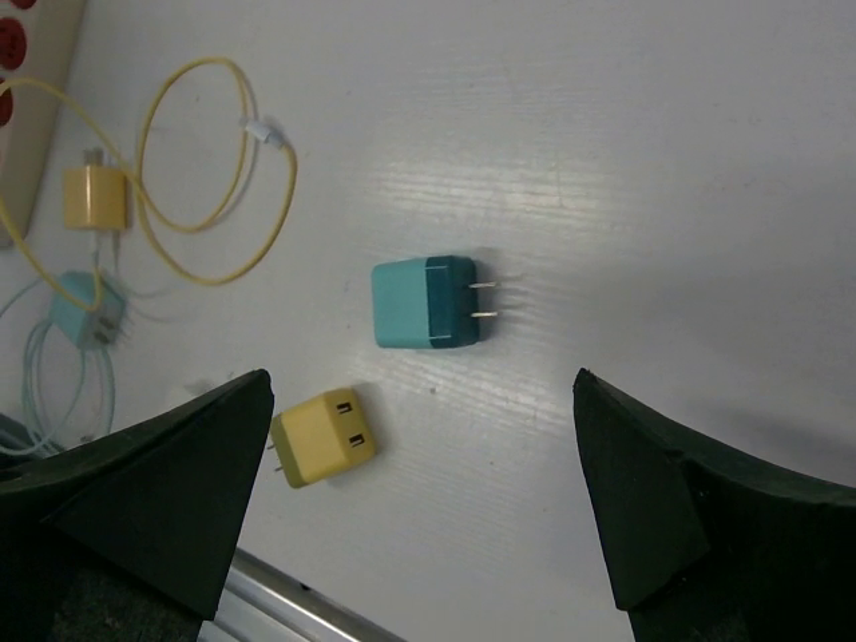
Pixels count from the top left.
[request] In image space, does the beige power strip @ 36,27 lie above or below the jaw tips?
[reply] Above.
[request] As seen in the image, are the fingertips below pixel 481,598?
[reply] Nope.
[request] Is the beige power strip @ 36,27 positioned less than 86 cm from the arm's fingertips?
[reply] Yep.
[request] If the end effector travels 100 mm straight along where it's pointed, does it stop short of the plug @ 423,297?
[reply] Nope.
